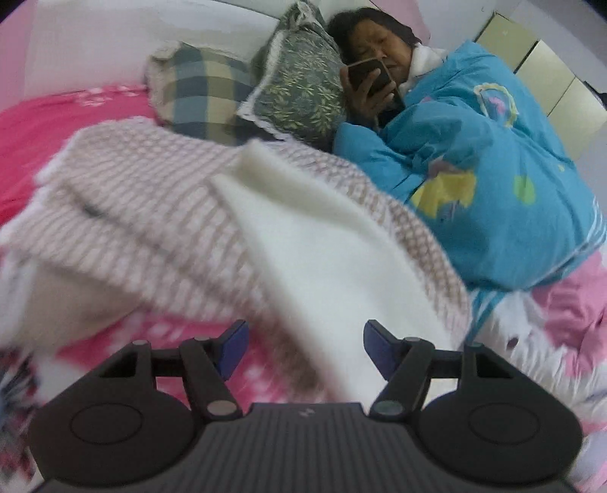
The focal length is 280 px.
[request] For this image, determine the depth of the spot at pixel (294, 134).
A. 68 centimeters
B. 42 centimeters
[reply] B
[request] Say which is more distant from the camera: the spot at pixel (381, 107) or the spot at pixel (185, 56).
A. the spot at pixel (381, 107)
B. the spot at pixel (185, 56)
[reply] A
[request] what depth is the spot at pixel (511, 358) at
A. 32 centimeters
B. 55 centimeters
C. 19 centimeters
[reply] A
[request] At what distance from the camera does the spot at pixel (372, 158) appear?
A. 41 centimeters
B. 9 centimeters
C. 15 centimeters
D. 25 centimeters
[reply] A
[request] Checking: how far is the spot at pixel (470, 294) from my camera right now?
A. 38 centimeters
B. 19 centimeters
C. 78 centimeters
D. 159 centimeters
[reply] A
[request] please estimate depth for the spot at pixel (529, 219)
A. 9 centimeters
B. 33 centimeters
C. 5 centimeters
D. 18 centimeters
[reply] B
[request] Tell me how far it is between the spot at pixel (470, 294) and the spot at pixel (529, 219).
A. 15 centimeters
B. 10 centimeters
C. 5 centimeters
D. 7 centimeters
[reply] A
